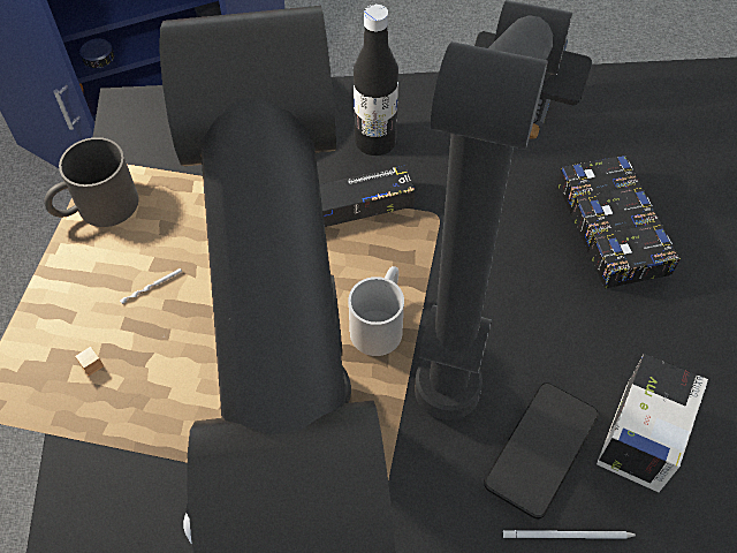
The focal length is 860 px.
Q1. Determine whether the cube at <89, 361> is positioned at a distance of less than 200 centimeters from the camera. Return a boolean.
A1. True

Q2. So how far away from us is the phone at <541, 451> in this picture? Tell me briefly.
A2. It's about 98.5 centimeters away.

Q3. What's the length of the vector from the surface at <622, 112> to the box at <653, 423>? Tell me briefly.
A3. Estimated: 53.8 centimeters.

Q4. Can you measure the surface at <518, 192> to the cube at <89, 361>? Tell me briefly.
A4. Somewhere around 61.0 centimeters.

